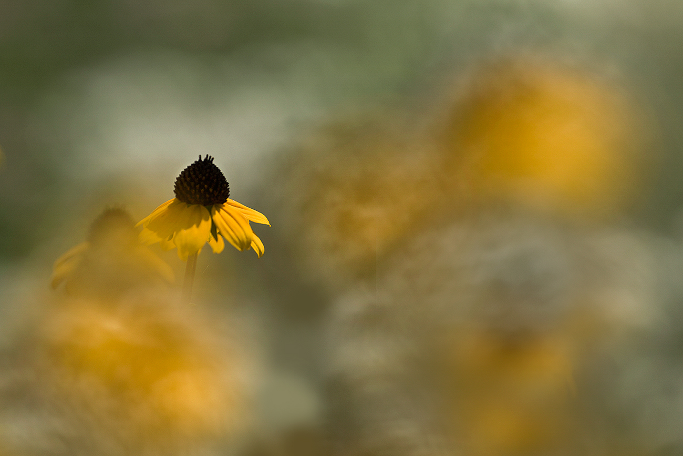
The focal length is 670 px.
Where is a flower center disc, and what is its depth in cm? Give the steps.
Position in the image: (202, 184)
Edges: (175, 182), (229, 185)
Size in pixels = sqrt((229 - 175)**2 + (185 - 182)**2) = 54 px
Real size ~ 1.7 cm
Depth = focal length * real size / size in pixels = 670 * 1.7 / 54 = 21.1 cm
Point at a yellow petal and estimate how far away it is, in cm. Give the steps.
Position in the image: (192, 230)
Edges: (183, 260), (198, 204)
Size in pixels = sqrt((198 - 183)**2 + (260 - 204)**2) = 58 px
Real size ~ 1.7 cm
Depth = focal length * real size / size in pixels = 670 * 1.7 / 58 = 19.6 cm
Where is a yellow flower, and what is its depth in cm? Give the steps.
Position in the image: (202, 215)
Edges: (140, 221), (267, 219)
Size in pixels = sqrt((267 - 140)**2 + (221 - 219)**2) = 127 px
Real size ~ 4.0 cm
Depth = focal length * real size / size in pixels = 670 * 4.0 / 127 = 21.1 cm
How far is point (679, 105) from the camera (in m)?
0.27
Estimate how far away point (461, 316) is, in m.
0.15
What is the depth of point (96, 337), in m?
0.12
